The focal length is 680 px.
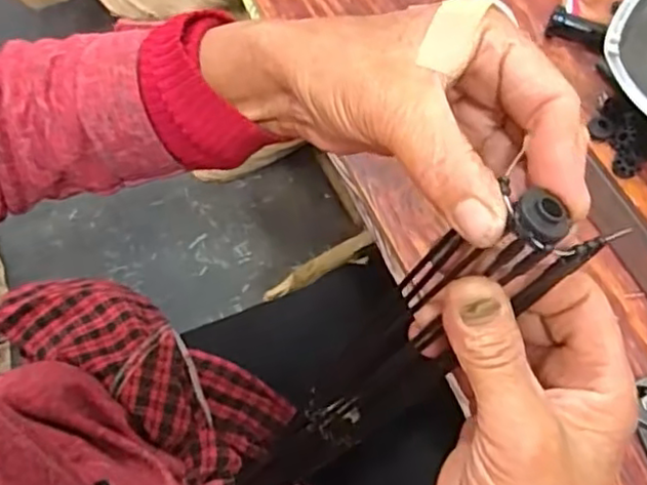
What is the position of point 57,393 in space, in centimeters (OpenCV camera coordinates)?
(-20.7, 11.4, 54.0)

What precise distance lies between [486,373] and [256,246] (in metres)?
1.101

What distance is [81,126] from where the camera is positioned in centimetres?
32.9

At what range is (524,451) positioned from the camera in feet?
0.775

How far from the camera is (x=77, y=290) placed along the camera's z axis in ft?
2.027

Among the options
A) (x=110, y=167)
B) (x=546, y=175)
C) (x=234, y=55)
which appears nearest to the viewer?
(x=546, y=175)

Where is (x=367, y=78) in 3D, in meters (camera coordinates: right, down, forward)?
(0.016, -0.060, 0.238)

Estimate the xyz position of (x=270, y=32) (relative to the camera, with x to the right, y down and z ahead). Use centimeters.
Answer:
(-2.2, -8.7, 27.1)

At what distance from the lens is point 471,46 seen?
0.798 feet

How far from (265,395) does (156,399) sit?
4.29 inches

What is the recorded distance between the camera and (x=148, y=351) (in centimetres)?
57.9

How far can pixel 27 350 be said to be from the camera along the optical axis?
59.9cm

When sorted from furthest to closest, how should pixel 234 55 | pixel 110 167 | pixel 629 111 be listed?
pixel 629 111
pixel 110 167
pixel 234 55

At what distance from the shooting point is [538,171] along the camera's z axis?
0.757 ft

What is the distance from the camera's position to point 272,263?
1.316m

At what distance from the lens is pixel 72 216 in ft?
4.490

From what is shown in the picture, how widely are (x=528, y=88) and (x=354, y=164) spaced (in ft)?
0.938

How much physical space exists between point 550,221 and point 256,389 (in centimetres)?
45.1

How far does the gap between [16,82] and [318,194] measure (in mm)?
1069

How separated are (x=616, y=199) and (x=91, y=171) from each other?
0.364 meters

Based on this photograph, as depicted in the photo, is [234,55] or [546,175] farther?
[234,55]

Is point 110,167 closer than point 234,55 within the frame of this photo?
No
